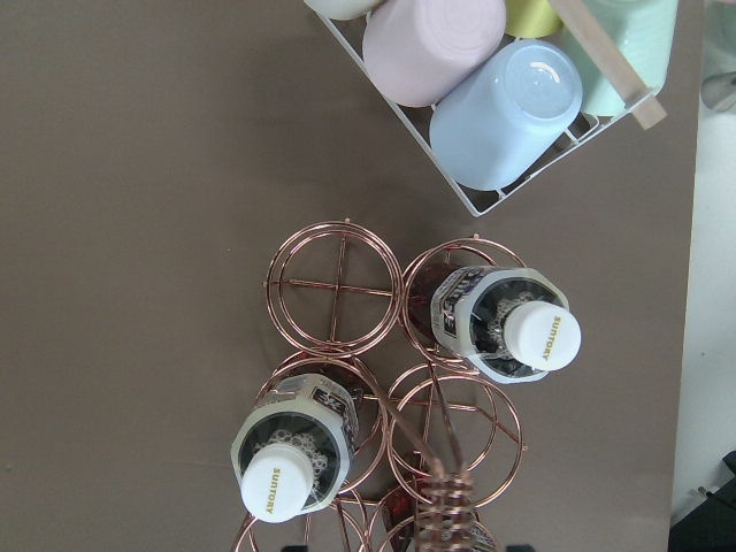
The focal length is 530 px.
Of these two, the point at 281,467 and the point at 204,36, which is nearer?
the point at 281,467

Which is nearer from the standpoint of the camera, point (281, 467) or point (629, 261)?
point (281, 467)

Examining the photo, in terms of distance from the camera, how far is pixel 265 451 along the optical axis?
0.252m

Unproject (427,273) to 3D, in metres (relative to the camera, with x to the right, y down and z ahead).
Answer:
(0.047, -0.005, 0.424)

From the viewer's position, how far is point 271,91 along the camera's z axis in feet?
1.493

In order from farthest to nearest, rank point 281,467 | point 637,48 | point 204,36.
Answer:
point 204,36 → point 637,48 → point 281,467

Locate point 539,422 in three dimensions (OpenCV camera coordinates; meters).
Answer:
(0.147, 0.124, 0.460)

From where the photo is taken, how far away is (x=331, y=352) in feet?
1.456

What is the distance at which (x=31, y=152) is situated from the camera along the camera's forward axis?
44.7 cm

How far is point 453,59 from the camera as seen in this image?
1.011 feet

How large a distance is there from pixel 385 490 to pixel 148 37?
43.4 cm

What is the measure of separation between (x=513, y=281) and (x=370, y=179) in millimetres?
208

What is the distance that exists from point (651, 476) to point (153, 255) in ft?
1.533

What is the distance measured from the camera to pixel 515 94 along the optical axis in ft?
0.986

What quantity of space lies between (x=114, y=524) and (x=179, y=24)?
425 mm

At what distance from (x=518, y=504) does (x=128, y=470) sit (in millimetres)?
331

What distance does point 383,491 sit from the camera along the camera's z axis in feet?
1.496

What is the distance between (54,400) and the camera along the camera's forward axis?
44.5cm

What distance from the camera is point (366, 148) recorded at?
458mm

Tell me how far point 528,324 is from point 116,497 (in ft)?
1.254

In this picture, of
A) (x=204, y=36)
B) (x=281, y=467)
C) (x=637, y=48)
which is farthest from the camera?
(x=204, y=36)

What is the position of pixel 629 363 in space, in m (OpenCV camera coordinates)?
(0.226, 0.074, 0.463)

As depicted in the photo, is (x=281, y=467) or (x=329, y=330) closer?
(x=281, y=467)
